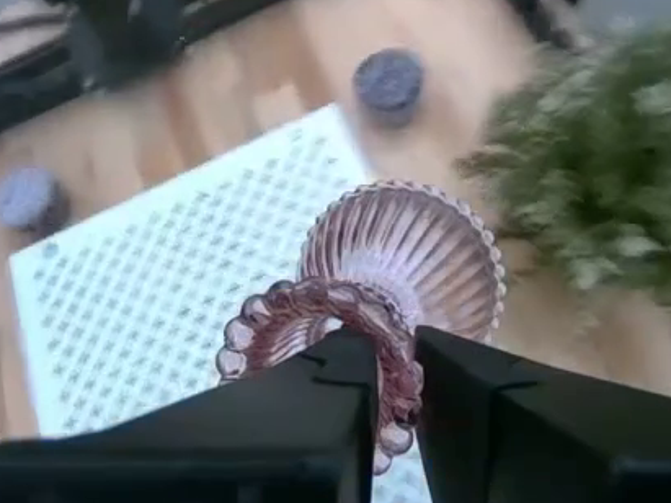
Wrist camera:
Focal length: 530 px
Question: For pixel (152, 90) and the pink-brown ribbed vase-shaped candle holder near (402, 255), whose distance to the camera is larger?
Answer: pixel (152, 90)

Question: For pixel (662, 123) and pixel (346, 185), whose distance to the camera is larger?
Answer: pixel (346, 185)

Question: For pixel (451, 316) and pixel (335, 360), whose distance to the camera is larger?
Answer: pixel (451, 316)

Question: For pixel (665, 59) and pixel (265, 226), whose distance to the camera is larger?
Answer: pixel (265, 226)

